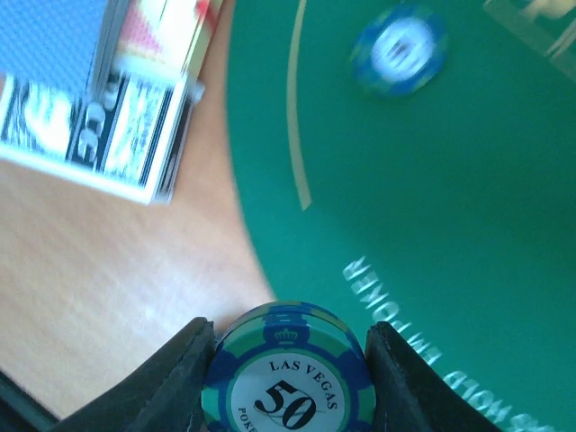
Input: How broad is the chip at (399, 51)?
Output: about 5.4 centimeters
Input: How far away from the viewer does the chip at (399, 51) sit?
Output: about 17.0 centimeters
